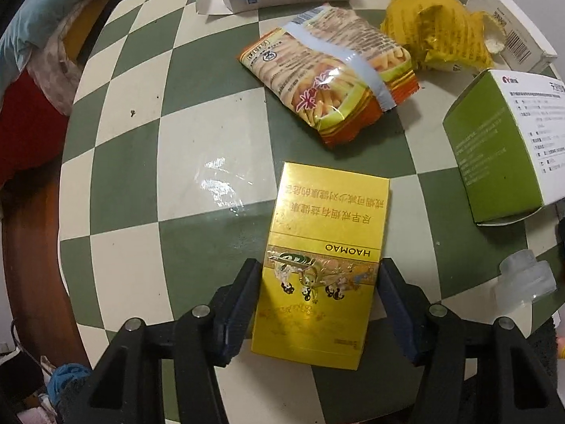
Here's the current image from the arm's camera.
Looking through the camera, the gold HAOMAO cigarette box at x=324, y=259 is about 4.7 inches away.
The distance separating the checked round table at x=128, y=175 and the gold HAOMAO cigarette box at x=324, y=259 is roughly 6.8 inches.
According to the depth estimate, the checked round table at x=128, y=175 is 6.2 inches from the camera.
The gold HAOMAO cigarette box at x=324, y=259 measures 2.2 inches across.
